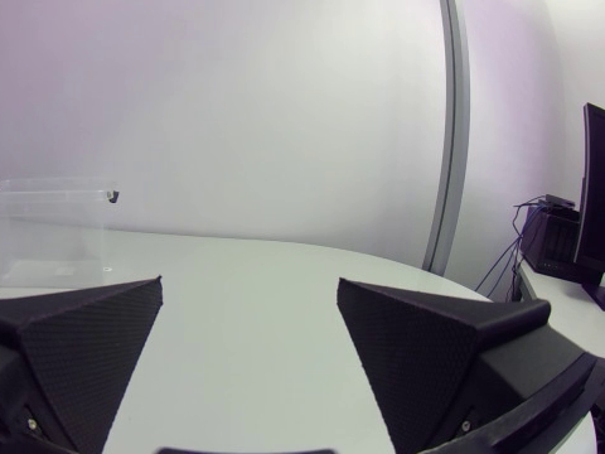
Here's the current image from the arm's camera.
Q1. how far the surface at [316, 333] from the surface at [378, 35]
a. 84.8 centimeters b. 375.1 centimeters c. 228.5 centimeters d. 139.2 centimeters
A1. a

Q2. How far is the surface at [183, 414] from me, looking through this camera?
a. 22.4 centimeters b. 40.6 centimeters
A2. a

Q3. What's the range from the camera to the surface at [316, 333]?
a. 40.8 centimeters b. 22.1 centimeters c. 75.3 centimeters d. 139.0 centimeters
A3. a

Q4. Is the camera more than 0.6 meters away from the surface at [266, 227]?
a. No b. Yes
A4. b

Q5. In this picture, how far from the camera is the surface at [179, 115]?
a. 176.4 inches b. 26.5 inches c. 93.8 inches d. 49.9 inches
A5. b

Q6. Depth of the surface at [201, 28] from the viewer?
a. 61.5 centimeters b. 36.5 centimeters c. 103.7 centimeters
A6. a

